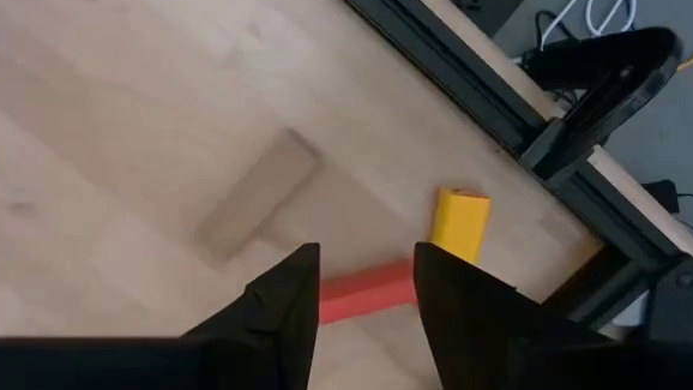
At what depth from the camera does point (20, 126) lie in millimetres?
195

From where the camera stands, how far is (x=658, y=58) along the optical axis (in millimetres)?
155

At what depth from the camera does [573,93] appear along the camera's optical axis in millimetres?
184

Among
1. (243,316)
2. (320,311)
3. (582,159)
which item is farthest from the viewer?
(320,311)

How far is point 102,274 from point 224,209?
3.36 inches

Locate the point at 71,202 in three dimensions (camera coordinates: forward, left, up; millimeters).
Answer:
(206, 151, -4)

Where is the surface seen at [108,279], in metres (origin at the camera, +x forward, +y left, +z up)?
(0.218, 0.138, -0.048)

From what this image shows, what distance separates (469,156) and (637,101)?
0.232 feet

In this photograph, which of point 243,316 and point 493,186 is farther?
point 493,186

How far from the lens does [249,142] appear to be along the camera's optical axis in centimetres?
19.7

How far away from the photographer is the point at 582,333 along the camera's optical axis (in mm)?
61

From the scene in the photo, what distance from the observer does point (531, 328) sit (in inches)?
2.44

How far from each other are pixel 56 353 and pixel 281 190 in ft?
0.538

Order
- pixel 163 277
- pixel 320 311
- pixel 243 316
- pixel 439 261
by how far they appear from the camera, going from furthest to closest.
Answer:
pixel 163 277 > pixel 320 311 > pixel 439 261 > pixel 243 316

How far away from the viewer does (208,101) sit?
7.56 inches

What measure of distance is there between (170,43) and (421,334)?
20.6 centimetres

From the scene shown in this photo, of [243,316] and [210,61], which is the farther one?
[210,61]

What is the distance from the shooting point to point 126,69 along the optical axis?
0.188m

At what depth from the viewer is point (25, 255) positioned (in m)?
0.215

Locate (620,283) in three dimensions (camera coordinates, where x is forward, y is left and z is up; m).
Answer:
(0.200, -0.139, -0.045)

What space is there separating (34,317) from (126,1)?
191mm

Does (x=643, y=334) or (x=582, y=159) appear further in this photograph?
(x=643, y=334)

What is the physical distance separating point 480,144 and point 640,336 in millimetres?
131
